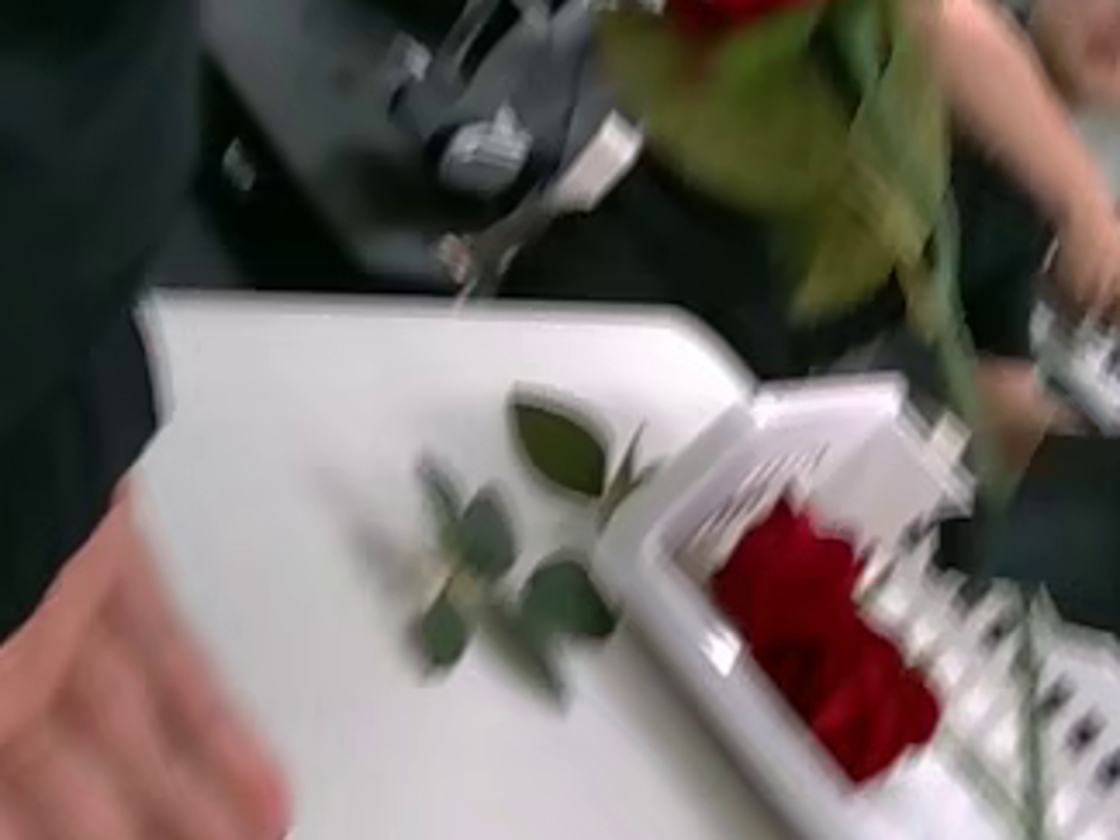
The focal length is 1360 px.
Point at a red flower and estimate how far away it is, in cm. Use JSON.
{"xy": [796, 599], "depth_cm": 65.1}
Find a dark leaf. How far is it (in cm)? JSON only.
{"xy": [572, 451], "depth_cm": 70.7}
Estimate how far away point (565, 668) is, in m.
0.59
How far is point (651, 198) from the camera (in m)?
1.40
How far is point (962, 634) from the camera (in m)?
0.80
